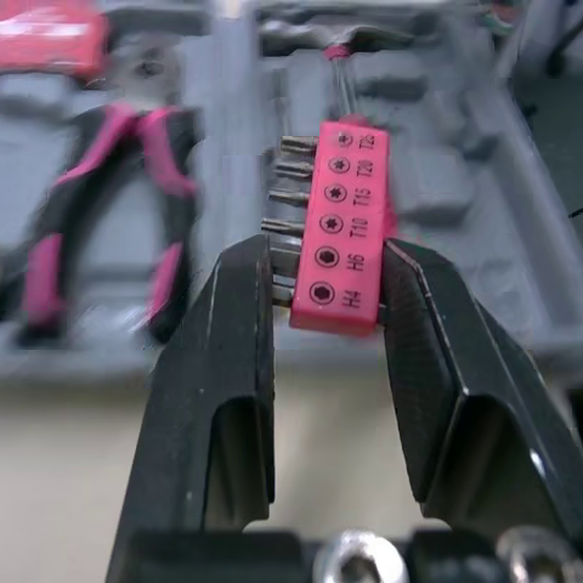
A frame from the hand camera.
the pink bit holder located at (x=339, y=213) measured width (cm): 1.7
the pink bit holder located at (x=339, y=213) depth (from camera) (cm): 9.6
